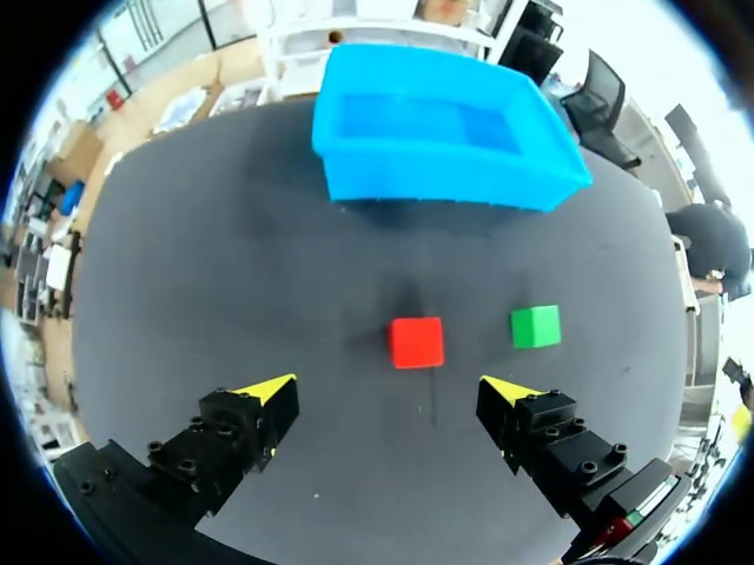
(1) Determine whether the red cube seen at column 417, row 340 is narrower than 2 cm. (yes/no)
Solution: No
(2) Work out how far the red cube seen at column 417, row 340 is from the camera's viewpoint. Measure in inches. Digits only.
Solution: 5.8
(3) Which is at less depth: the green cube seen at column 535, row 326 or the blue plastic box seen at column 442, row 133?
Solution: green cube
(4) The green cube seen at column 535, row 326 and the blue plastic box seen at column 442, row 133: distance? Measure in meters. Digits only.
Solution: 0.206
